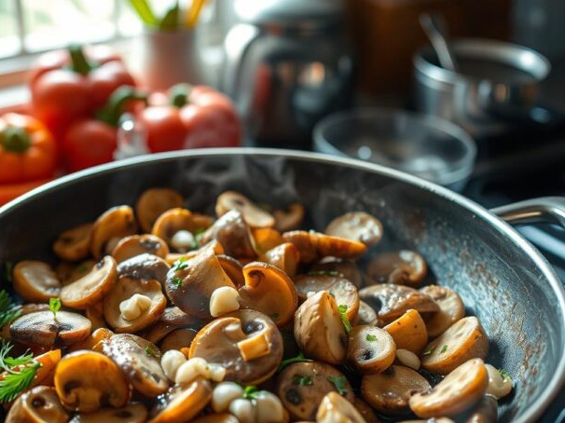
i need the depth for the red bell pepper at (189,119)
Use inches. Return JSON.
Answer: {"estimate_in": 43.5}
Would you say the white vase is wider than 5 in? Return JSON.
Answer: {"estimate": false}
If I drew a straight line from the red bell pepper at (189,119) to the white vase at (169,60), how long would it be in inches? Return JSON.
Answer: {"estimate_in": 4.8}
